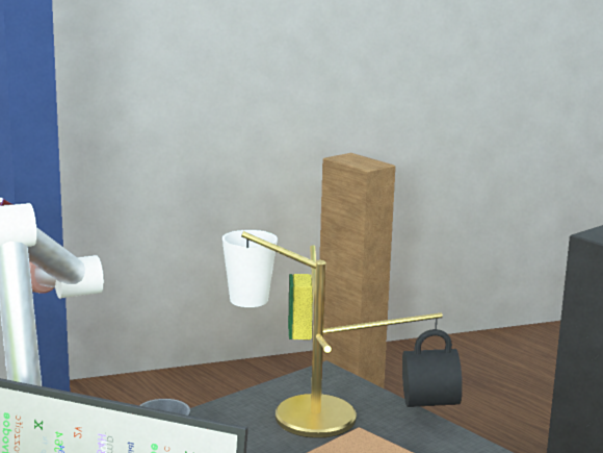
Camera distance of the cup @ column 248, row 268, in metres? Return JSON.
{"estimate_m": 1.59}
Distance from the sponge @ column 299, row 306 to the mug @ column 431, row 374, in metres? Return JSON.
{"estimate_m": 0.27}
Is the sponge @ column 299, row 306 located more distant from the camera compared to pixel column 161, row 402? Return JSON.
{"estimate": true}
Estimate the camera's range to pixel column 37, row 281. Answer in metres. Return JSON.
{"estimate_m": 1.57}
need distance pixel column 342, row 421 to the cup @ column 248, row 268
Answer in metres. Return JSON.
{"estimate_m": 0.27}
